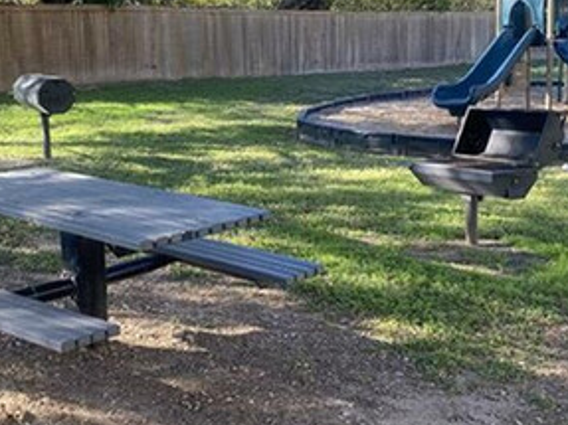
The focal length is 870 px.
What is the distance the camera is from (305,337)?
4020 mm

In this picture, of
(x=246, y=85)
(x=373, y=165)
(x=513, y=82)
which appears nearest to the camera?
(x=373, y=165)

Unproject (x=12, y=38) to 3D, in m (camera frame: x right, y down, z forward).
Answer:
(-5.08, -3.26, 15.85)

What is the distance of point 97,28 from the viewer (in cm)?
1720

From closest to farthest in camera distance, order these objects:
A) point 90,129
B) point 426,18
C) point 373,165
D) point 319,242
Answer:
point 319,242, point 373,165, point 90,129, point 426,18

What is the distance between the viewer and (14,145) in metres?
9.48

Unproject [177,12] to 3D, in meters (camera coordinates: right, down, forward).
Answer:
(-2.33, -4.35, 18.50)

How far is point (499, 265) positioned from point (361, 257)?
797mm

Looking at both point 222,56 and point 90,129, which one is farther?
point 222,56

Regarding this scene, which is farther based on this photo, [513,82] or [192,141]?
[513,82]

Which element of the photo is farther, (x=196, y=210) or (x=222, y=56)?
(x=222, y=56)

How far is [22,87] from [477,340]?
6.07 m

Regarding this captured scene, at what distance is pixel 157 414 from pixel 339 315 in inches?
52.3

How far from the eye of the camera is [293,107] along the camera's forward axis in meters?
13.9

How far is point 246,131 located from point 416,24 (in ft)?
48.0

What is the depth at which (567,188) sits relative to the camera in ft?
24.2

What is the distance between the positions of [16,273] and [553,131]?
11.7 feet

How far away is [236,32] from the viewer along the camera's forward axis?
1965cm

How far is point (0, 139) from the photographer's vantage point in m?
9.92

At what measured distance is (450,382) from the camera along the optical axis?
3.53 metres

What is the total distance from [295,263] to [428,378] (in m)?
0.72

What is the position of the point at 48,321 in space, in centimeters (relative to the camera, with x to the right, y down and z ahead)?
(-85, 39, 315)

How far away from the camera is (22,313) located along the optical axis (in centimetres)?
324
